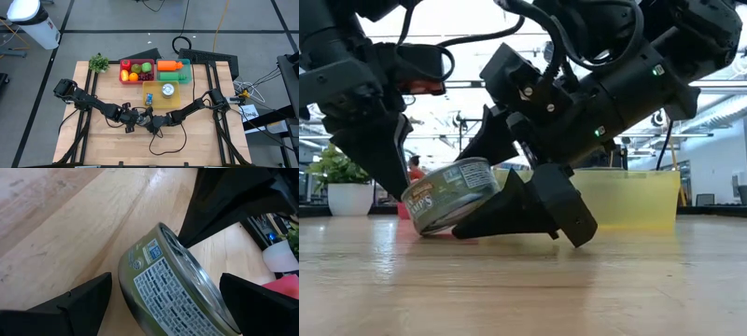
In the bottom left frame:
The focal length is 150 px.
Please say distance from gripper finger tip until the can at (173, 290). 3 cm from the fingertips.
